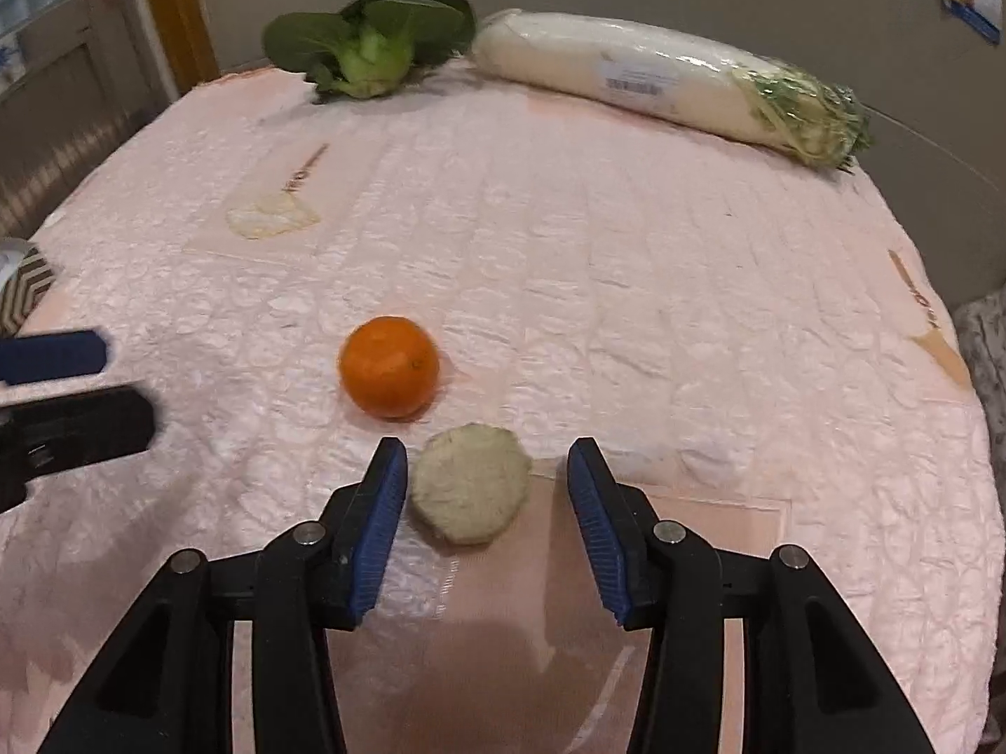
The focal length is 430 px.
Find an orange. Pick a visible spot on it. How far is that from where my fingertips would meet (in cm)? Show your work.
Where the fingertips would meet: at (483, 458), depth ≈ 12.9 cm
Orange: at (389, 360), depth ≈ 12.6 cm
Forward = object depth − fingertip depth = 12.6 − 12.9 = -0.3 cm
Right of the fingertips ≈ -2.8 cm
Down from the fingertips ≈ -3.0 cm
Total distance = √(forward² + right² + down²) = √((-0.3)² + (-2.8)² + (-3.0)²) = 4.1 cm
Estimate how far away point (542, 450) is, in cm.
13.0
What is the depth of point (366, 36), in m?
0.281
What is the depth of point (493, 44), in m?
0.283
